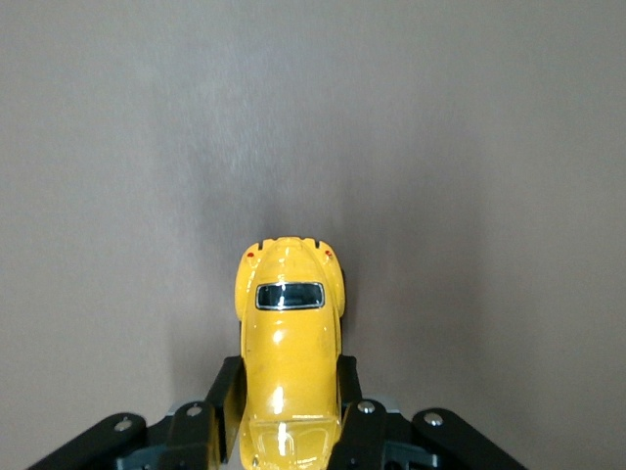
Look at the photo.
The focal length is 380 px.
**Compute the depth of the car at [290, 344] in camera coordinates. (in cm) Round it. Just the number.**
14

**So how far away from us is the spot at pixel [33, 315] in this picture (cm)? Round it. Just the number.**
18

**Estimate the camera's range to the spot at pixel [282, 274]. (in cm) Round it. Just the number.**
15

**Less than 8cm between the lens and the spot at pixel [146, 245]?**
no

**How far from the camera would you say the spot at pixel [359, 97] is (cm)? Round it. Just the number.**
17

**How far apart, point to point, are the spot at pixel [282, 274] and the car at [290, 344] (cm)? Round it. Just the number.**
3

